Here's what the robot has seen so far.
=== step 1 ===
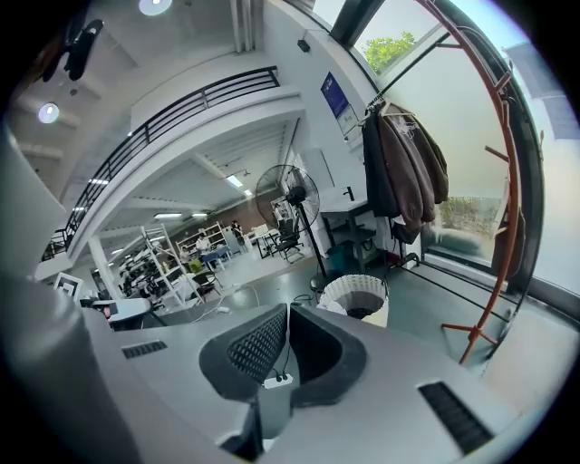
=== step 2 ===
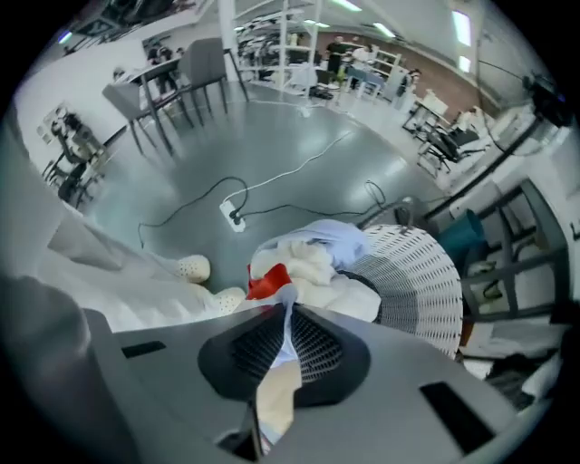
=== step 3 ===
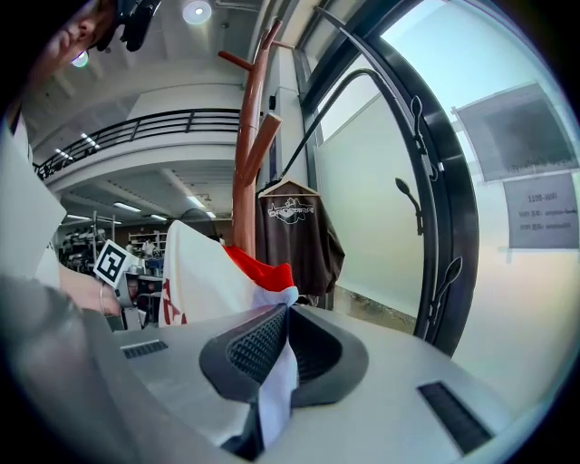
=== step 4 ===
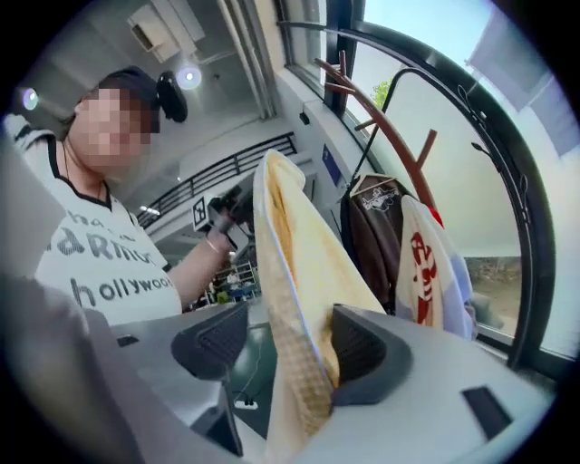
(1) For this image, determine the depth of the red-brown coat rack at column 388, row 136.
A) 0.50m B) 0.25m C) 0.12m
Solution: B
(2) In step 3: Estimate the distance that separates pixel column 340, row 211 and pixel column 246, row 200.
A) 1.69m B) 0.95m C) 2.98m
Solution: B
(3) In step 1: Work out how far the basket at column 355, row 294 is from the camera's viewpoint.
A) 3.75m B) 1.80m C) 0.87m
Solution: C
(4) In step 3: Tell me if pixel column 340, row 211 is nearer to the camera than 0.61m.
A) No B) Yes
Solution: A
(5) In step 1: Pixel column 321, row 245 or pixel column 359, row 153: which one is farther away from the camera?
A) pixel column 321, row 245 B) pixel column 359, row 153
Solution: A
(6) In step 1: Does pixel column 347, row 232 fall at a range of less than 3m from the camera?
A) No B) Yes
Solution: B
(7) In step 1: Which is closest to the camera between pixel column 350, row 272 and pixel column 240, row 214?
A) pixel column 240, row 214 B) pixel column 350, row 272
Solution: B
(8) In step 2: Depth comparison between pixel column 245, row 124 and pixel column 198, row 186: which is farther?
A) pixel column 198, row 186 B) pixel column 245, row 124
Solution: B
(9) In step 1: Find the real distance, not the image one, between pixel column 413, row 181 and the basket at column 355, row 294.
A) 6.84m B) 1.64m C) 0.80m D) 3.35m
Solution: C
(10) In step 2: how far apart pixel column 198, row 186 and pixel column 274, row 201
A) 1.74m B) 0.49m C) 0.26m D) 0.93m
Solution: B
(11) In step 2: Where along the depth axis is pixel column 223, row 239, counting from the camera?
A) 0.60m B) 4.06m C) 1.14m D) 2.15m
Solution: A
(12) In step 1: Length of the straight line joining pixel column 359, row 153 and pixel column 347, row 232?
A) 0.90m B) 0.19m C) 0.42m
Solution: A
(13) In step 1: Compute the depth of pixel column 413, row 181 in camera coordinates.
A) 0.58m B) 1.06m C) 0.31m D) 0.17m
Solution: A
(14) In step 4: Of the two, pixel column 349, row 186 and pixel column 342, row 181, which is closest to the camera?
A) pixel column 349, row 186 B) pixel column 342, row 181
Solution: A
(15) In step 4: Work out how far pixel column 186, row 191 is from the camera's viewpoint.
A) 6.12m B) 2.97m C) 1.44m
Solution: B
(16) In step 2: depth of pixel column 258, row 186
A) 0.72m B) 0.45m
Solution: A
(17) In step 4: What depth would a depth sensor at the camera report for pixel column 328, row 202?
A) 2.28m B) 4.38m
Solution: A
